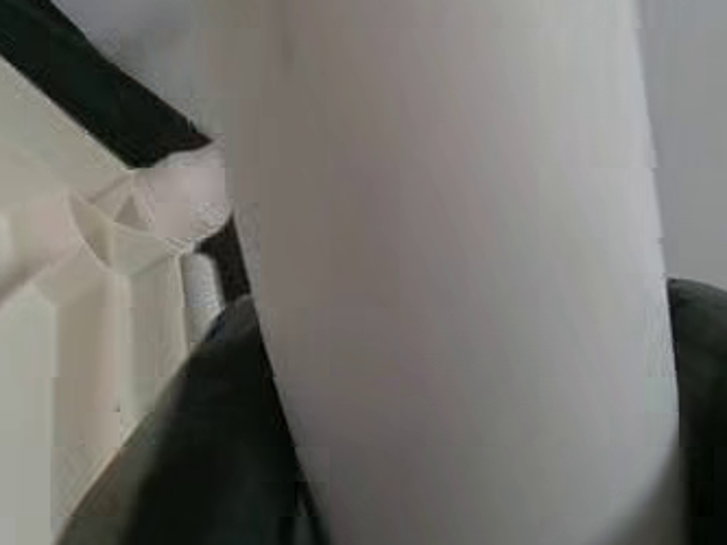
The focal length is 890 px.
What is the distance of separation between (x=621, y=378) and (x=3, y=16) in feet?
1.73

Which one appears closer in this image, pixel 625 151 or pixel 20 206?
pixel 625 151

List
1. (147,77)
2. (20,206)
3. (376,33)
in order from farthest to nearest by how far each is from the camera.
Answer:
(147,77)
(20,206)
(376,33)

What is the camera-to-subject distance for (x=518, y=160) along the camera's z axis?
0.06 meters

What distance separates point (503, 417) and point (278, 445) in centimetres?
1.8

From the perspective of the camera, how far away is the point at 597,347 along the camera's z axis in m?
0.06

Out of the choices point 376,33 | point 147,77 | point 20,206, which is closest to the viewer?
point 376,33

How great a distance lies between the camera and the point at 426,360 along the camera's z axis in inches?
2.36

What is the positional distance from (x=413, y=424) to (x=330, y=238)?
0.046 ft

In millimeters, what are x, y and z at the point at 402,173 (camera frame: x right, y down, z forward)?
(3, -7, 58)

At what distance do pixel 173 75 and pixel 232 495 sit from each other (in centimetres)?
55.9

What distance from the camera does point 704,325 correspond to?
69mm

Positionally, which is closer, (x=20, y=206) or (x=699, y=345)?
(x=699, y=345)

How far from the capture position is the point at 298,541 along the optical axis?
0.221 ft

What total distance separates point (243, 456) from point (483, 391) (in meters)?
0.02

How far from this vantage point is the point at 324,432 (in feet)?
0.22

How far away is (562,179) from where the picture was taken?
60 mm

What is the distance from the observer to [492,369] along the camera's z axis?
0.06m

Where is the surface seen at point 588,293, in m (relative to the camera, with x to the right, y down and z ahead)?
(0.016, 0.001, 0.061)

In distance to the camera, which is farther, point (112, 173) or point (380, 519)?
point (112, 173)

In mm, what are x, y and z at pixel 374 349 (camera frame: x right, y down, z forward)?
(1, 5, 61)

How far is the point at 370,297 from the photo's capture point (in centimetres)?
6.1
